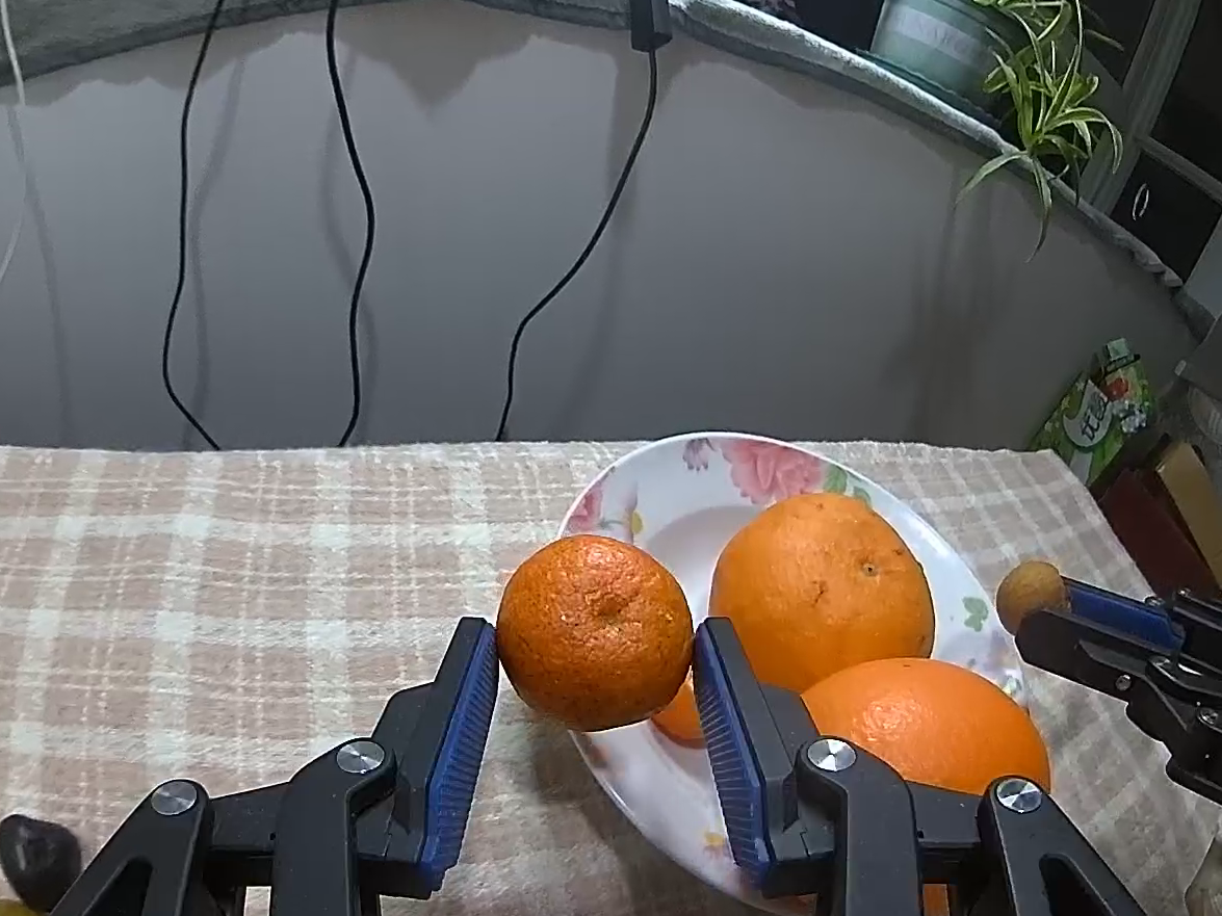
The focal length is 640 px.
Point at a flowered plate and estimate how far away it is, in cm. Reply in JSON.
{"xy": [661, 498], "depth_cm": 21.9}
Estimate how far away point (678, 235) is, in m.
0.408
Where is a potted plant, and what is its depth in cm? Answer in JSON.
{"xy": [942, 30], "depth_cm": 37.9}
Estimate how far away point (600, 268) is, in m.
0.411
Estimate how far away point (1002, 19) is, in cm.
34.1
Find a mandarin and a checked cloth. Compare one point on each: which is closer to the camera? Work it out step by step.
Mandarin: at (594, 633), depth ≈ 10.9 cm
Checked cloth: at (89, 612), depth ≈ 14.6 cm
Comparison: 10.9 < 14.6
Answer: mandarin
